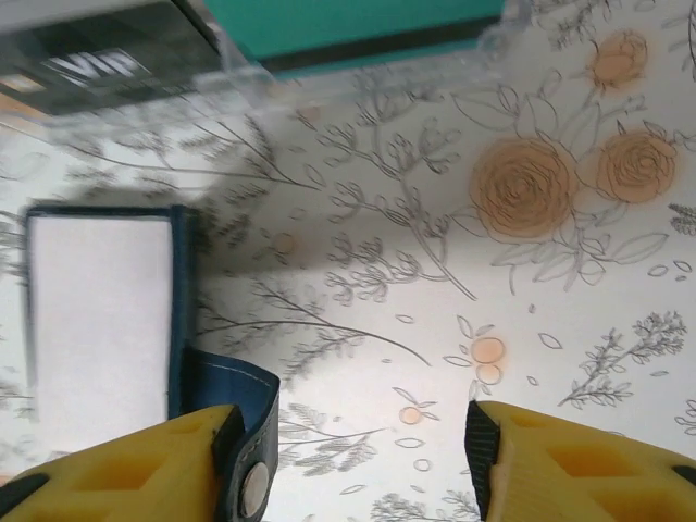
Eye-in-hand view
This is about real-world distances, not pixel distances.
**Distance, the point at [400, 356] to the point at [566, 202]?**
8.8 centimetres

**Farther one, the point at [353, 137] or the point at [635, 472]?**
the point at [353, 137]

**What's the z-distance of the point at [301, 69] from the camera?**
16.2 centimetres

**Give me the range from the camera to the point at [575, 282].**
16.4 centimetres

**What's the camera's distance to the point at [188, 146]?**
17.9 centimetres

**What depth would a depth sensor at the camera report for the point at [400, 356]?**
17.7 centimetres

